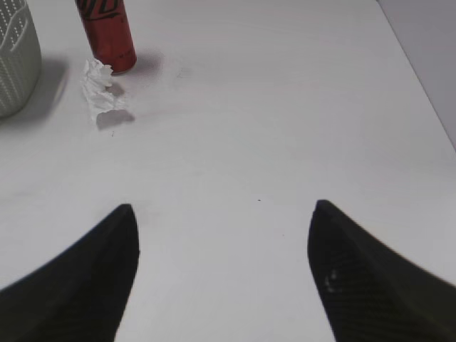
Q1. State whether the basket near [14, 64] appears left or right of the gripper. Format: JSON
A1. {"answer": "left"}

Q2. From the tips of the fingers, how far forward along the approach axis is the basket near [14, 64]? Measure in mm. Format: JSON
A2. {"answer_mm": 345}

